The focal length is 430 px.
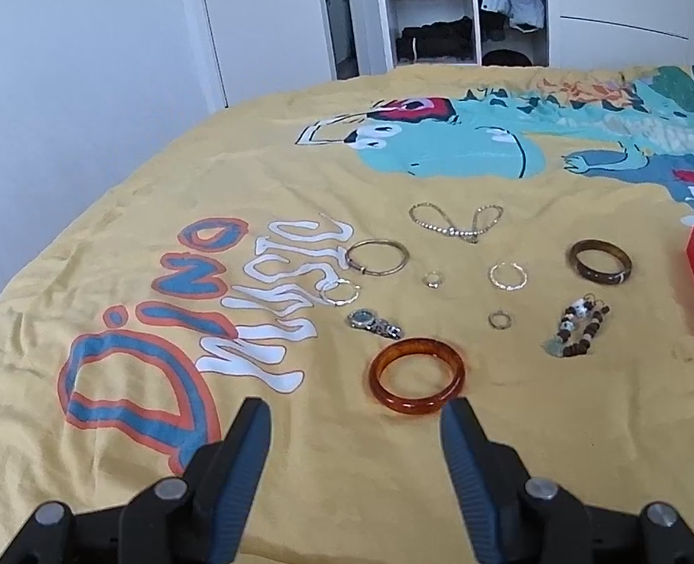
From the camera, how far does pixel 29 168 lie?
1208mm

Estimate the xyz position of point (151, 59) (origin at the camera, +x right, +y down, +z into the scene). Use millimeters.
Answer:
(-1004, -1148, 1819)

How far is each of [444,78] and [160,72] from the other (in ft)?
5.17

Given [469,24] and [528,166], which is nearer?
[528,166]

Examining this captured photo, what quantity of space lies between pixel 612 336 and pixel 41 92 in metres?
1.83

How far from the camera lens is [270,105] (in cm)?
117.7

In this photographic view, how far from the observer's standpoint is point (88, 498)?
26.1 centimetres

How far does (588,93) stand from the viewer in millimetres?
946

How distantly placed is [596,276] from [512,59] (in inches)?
74.99

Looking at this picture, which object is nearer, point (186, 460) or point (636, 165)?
point (186, 460)

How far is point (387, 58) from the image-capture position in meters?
1.53

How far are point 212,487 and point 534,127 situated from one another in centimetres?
85.5

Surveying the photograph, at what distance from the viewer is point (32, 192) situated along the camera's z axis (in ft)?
4.05

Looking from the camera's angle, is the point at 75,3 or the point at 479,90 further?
the point at 75,3

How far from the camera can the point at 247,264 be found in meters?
0.48

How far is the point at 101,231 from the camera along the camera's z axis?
2.136 feet

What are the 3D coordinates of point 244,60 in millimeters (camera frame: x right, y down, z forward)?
(-568, -1223, 2084)

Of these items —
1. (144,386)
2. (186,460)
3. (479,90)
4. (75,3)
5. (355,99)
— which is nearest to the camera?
(186,460)

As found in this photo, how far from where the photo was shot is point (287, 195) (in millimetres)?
609

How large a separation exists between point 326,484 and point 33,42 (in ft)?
5.88

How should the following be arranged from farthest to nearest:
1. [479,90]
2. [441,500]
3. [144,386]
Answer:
[479,90], [144,386], [441,500]

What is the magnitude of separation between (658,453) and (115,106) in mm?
2105

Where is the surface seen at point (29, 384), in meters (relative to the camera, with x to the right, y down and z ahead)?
(-0.352, 0.109, 0.367)
